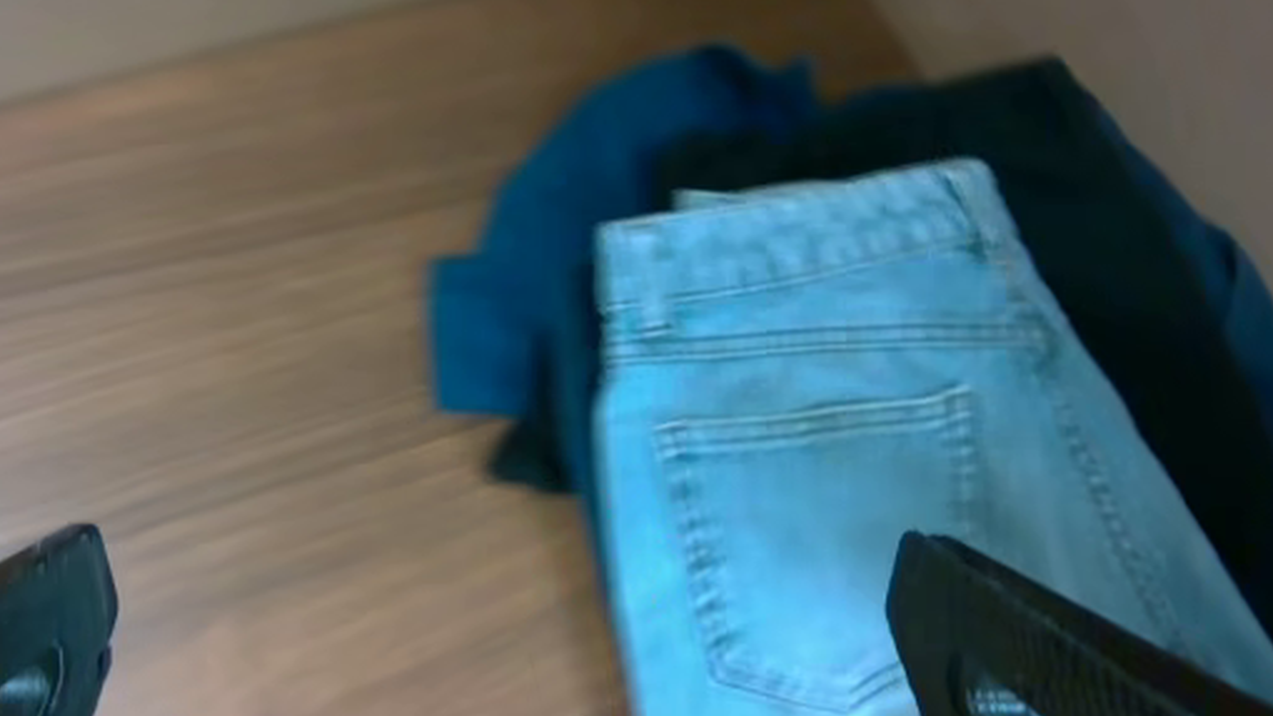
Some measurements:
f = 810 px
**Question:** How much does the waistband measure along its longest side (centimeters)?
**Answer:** 18.2

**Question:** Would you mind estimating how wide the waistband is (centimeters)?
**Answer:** 4.2

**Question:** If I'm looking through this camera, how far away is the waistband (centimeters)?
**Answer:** 35.8

